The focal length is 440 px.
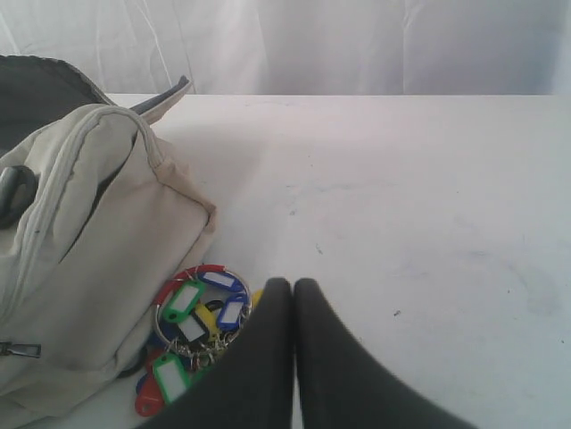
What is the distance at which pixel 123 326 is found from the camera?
369 mm

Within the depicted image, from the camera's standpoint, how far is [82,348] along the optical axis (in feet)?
1.141

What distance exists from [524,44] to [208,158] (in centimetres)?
51.4

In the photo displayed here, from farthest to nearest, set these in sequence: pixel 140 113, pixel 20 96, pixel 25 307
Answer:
pixel 20 96 → pixel 140 113 → pixel 25 307

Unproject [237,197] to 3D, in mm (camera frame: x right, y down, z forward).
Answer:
(-59, 2, 546)

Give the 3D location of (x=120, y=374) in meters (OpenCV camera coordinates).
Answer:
(-0.132, 0.144, 0.358)

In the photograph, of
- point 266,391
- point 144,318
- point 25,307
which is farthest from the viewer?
point 144,318

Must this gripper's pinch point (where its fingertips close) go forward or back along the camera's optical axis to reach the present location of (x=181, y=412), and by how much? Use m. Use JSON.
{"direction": "back", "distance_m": 0.057}

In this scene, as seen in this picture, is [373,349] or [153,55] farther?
[153,55]

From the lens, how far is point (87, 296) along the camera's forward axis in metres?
0.369

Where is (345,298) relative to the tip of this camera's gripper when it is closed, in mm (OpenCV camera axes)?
(55, 60, 285)

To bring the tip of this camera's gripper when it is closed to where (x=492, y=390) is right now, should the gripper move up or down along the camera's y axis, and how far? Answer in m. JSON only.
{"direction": "down", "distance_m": 0.108}

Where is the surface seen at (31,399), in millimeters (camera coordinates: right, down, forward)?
(-190, 152, 332)

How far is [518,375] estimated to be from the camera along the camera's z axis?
330mm

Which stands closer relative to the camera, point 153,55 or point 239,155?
point 239,155

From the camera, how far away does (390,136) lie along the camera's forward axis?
2.034 ft

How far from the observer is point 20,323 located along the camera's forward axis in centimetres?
30.8

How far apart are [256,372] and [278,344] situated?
1.2 cm

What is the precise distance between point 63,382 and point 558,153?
0.576 m

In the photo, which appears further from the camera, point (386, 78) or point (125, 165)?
point (386, 78)

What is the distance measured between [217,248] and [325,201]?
0.138 meters

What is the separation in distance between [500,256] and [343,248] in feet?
0.488

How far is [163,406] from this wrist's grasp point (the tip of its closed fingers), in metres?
0.263

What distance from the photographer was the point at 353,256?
1.462 ft

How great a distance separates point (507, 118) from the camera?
2.039 feet

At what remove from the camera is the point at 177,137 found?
689 mm

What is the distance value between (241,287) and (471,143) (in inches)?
14.42
